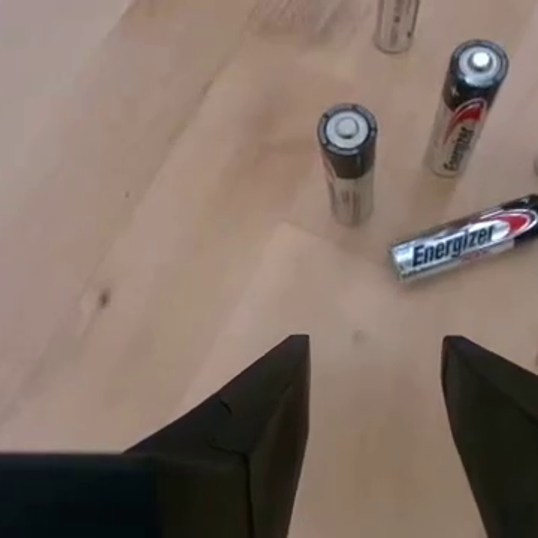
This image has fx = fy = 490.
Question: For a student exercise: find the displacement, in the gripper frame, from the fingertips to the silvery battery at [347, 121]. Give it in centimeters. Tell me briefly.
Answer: Head 0.8 cm left, 5.0 cm up and 2.3 cm forward.

